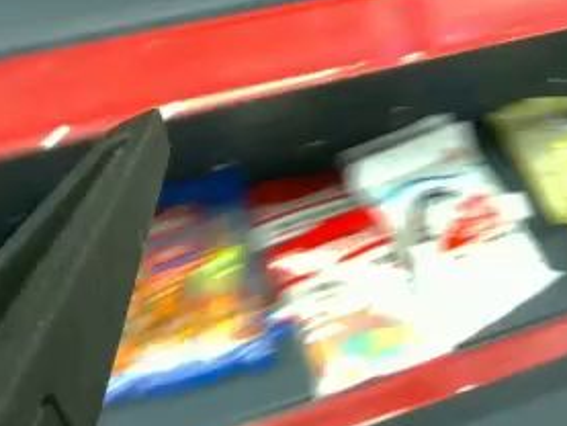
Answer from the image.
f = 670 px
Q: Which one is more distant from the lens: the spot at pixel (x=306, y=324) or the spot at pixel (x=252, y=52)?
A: The more distant is the spot at pixel (x=306, y=324).
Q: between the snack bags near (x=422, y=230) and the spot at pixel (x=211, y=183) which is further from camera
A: The spot at pixel (x=211, y=183), I'd say.
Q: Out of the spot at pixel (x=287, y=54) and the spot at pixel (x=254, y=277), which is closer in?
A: The spot at pixel (x=287, y=54), I think.
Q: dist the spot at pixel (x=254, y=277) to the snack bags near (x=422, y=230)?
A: I get 18 centimetres.
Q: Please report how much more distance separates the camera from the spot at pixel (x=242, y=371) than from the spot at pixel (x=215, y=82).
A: The gap is 31 centimetres.
